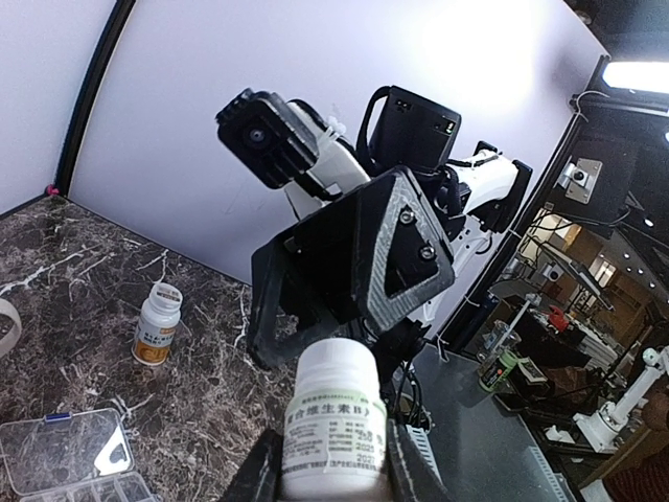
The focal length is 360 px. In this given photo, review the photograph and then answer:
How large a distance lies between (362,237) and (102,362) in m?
0.392

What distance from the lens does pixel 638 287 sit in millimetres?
3623

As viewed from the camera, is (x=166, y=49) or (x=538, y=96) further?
(x=538, y=96)

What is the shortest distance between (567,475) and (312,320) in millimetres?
847

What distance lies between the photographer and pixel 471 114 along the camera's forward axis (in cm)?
67.5

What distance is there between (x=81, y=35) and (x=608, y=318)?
5.609 m

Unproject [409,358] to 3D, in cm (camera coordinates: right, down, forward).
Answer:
(14.0, 17.6, 57.5)

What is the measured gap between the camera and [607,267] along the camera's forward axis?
4.039 metres

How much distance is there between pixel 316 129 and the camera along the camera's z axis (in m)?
0.194

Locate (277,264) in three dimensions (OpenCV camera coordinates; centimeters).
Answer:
(-2.6, 0.6, 19.2)

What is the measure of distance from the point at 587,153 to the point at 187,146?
937 millimetres

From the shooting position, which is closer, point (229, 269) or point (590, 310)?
point (229, 269)

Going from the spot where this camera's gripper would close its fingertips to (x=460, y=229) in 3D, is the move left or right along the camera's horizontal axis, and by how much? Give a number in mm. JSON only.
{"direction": "right", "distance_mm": 124}

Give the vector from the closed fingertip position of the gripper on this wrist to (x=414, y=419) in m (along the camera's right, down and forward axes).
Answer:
(0.155, 0.242, 0.486)

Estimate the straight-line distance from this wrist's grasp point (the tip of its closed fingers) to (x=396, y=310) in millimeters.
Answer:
62

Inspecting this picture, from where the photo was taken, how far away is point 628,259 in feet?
12.554

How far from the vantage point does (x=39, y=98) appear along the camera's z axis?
0.460 m

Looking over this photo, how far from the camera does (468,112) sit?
26.53 inches

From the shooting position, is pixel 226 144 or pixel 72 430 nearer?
pixel 226 144

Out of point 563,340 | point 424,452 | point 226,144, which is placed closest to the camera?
point 226,144

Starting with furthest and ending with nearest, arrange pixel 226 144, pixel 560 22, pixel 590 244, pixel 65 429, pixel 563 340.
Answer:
1. pixel 590 244
2. pixel 563 340
3. pixel 560 22
4. pixel 65 429
5. pixel 226 144

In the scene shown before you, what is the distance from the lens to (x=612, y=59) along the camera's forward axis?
498 millimetres

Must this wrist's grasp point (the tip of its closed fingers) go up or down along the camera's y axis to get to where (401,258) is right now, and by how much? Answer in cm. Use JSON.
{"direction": "up", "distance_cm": 5.1}

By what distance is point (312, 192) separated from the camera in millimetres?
206

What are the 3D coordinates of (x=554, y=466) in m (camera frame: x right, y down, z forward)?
(0.529, 0.494, 0.609)

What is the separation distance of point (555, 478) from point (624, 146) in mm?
755

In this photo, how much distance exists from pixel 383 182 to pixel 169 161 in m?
0.637
